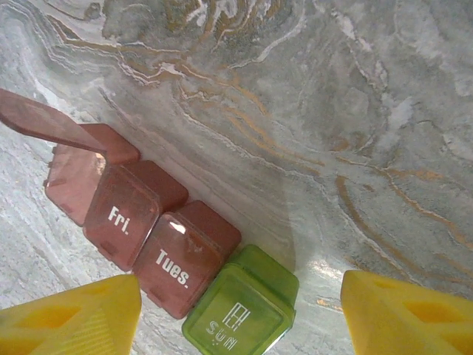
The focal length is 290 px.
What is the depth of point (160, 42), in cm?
11.5
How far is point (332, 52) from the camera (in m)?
0.092
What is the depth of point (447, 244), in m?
0.091
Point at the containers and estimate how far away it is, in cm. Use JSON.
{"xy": [159, 243], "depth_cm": 10.7}
